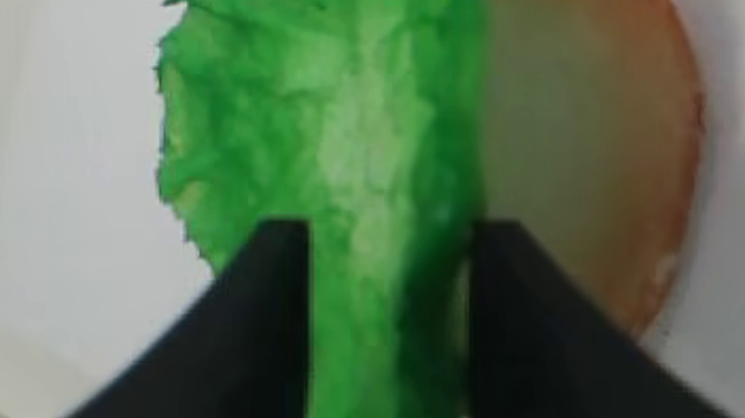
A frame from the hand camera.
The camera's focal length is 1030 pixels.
> For a straight-on approach to the lettuce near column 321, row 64, what lateral and vertical repositioning does the gripper need first, in m? A rough figure will do. Digits only. Positive means left and up.
[0.01, 0.02]
> From this vantage point, how far off is the lettuce, in m? A rough figure will do. Digits only.
0.13
